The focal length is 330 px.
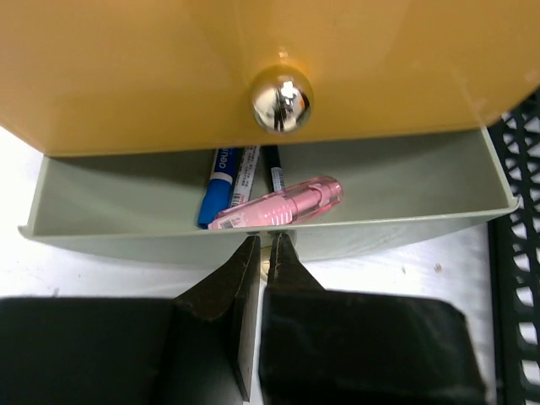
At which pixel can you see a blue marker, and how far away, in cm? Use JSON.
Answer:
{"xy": [218, 190], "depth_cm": 21.1}

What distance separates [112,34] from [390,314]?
0.350 feet

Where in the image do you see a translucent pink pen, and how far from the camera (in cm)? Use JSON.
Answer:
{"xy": [278, 207], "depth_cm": 19.6}

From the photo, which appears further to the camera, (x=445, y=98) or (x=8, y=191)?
(x=8, y=191)

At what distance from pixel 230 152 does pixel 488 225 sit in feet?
0.628

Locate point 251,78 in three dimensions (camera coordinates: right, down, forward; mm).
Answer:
(-7, -45, 114)

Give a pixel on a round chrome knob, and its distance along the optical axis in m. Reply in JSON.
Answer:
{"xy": [281, 99], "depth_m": 0.106}

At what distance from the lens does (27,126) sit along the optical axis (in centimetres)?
13.4

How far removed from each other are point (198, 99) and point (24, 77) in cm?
5.8

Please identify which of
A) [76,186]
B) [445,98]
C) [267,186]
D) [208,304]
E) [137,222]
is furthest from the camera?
[267,186]

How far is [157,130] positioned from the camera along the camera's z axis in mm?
139

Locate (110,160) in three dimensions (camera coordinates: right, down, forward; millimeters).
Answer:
(-94, -27, 189)

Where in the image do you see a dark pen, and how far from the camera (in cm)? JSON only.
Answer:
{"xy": [272, 165], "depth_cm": 23.1}

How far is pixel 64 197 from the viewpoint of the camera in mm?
166

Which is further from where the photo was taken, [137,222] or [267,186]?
[267,186]

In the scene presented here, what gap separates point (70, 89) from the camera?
4.58 inches

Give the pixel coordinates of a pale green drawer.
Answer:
(405,211)

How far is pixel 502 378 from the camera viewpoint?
198 millimetres

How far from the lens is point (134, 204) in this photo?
205 millimetres

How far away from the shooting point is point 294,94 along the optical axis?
106mm

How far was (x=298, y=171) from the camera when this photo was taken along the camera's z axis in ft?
0.780

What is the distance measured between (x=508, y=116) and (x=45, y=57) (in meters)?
0.293
